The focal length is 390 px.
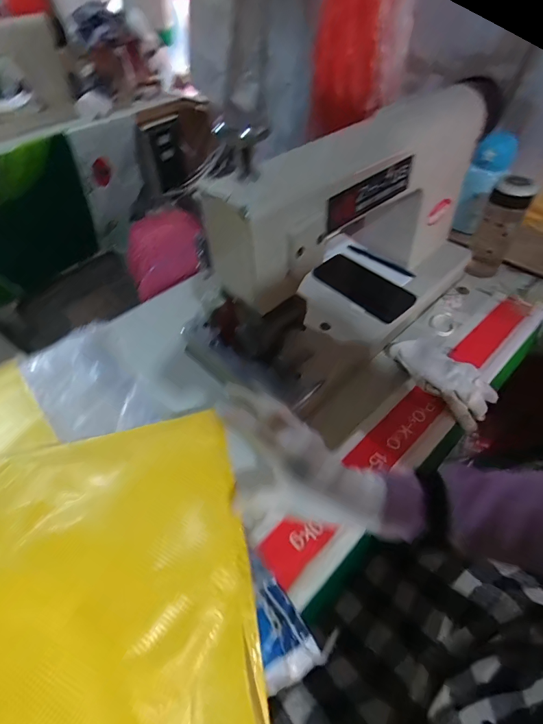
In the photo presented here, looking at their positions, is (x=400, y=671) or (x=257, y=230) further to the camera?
(x=400, y=671)

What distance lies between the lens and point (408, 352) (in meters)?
0.581

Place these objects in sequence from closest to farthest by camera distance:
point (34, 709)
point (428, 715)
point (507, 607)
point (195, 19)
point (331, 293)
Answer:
point (34, 709)
point (428, 715)
point (507, 607)
point (331, 293)
point (195, 19)

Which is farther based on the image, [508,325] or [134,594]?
[508,325]

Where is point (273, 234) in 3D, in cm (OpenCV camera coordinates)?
(0.2, -12.8, 38.7)

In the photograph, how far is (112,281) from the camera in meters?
1.874

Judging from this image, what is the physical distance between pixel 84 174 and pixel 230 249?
4.851ft

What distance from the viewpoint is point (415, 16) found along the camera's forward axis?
2.921ft

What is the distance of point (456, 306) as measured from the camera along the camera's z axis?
2.265ft

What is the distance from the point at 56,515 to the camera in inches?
13.44

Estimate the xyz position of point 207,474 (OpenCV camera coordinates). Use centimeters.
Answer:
(-6.2, 10.8, 37.1)

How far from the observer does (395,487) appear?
0.355 m

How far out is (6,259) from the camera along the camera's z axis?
1.665 metres

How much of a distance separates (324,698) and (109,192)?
1.779 m

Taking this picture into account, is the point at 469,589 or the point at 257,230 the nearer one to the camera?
the point at 257,230

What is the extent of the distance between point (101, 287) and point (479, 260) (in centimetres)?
167.3

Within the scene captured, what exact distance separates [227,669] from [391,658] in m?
0.289

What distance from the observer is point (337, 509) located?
36.3 centimetres

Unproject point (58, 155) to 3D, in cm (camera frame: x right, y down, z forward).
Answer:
(-82.4, -80.0, 149.2)

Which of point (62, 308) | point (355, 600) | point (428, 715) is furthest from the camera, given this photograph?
point (62, 308)

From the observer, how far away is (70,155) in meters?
1.492

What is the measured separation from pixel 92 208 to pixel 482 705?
6.171 feet

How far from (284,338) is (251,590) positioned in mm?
317
